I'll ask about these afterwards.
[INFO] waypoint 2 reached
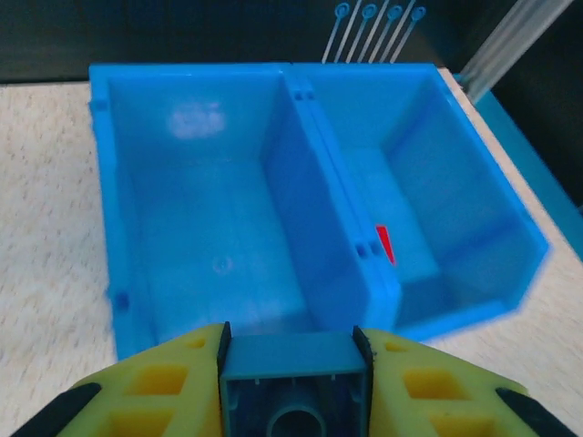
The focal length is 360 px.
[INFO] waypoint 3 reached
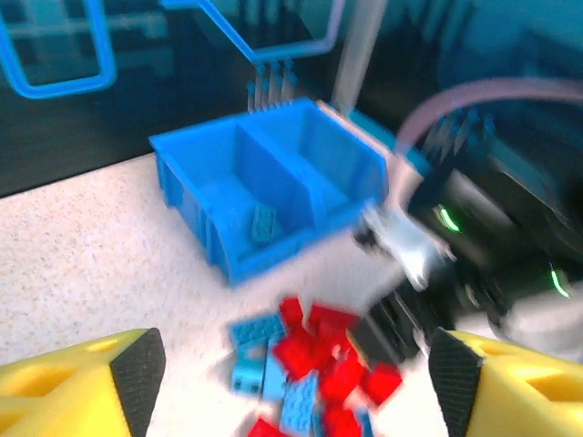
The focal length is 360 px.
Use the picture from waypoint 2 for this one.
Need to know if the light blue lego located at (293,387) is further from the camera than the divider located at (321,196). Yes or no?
no
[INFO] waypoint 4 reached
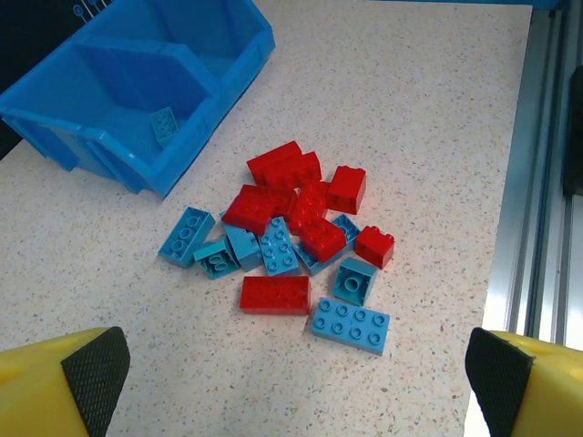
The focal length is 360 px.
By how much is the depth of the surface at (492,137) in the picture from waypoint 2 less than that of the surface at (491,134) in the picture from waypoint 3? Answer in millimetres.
185
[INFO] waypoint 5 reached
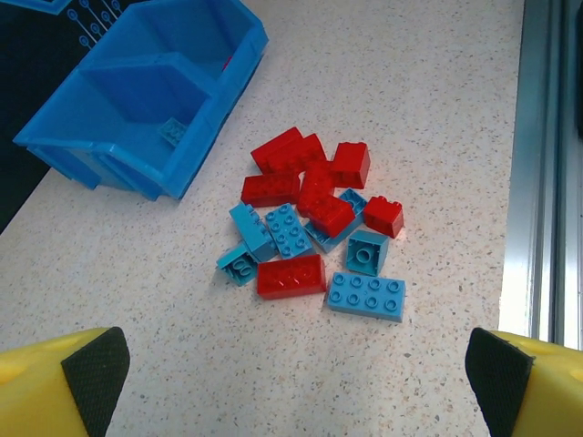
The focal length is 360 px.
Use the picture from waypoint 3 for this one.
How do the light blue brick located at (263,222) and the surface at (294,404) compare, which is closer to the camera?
surface at (294,404)
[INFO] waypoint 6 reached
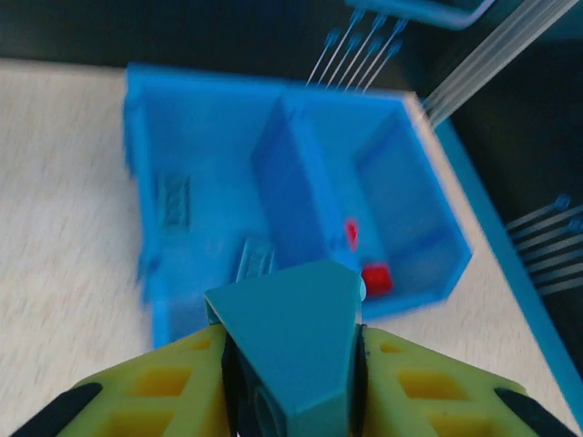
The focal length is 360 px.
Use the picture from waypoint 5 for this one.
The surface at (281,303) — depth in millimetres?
349
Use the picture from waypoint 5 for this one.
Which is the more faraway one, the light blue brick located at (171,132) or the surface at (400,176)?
light blue brick located at (171,132)
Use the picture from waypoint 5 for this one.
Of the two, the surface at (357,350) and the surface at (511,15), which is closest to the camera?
surface at (357,350)
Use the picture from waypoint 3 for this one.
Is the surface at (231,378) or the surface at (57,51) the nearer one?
surface at (231,378)
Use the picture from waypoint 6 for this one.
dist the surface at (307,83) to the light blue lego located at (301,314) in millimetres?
512
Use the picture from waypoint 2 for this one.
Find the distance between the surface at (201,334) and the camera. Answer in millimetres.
83
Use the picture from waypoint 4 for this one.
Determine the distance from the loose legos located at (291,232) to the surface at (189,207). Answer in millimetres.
121
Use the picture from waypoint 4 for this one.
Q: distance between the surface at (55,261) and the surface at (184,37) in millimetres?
417
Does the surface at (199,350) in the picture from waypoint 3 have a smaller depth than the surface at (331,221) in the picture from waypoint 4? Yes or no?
no
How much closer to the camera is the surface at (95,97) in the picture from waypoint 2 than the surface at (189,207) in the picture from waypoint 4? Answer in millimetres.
170
